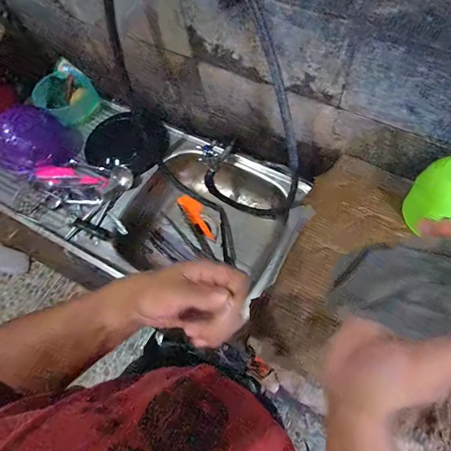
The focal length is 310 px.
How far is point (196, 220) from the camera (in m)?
0.84
